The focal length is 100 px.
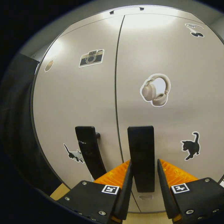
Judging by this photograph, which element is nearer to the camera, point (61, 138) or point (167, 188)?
point (167, 188)

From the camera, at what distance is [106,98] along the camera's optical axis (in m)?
0.164

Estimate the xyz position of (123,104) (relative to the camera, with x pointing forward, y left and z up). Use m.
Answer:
(0.157, -0.017, 0.012)

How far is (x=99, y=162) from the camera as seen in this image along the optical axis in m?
0.130

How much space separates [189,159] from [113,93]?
0.653 ft

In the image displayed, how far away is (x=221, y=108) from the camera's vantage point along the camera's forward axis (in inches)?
3.93

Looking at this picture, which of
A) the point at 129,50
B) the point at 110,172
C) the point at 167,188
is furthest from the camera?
the point at 129,50

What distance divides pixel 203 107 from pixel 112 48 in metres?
0.209

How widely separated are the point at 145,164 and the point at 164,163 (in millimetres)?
31

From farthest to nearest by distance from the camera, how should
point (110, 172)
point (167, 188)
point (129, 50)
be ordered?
point (129, 50) > point (110, 172) > point (167, 188)

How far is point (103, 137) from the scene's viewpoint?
0.563ft

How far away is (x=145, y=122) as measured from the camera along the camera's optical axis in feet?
0.486

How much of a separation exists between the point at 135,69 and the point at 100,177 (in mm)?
180

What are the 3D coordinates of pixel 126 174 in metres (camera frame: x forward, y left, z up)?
(0.099, -0.011, -0.086)

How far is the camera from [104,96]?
16.5 cm

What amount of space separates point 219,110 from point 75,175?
1.244 feet

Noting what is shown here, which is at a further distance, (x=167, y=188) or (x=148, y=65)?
(x=148, y=65)

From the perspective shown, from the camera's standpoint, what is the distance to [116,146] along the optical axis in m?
0.166

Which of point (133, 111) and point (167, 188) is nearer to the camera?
point (167, 188)

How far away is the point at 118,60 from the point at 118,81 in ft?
0.149

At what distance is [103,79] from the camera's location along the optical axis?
16.4cm

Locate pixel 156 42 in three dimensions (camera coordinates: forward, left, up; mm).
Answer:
(131, -68, 151)

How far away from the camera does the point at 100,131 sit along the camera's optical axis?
0.172 m
